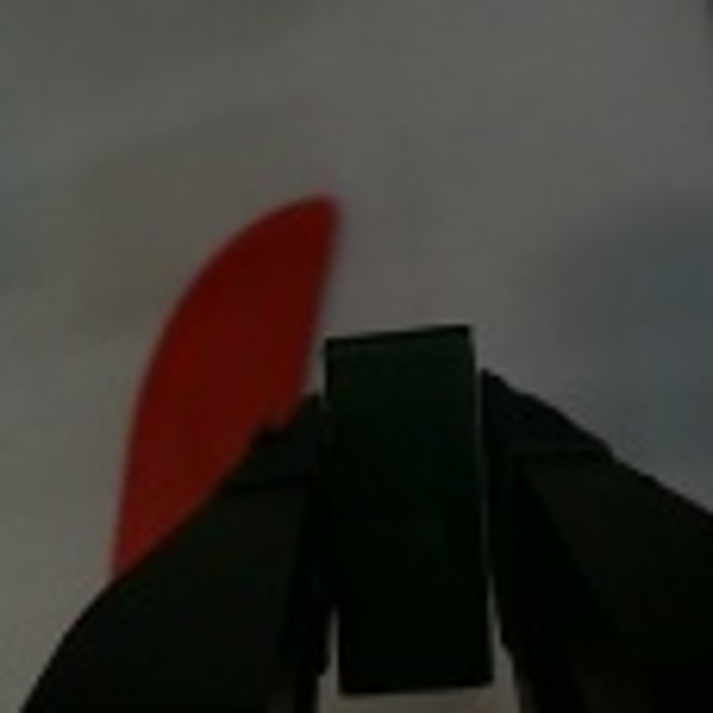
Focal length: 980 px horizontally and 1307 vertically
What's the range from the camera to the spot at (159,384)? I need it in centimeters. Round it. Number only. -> 23
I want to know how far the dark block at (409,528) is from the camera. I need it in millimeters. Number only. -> 117
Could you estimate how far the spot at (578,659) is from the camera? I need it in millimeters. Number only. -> 93
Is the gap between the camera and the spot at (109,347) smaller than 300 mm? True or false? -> True.
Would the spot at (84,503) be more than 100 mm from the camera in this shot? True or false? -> True.
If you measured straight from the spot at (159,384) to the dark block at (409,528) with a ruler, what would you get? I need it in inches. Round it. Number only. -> 5
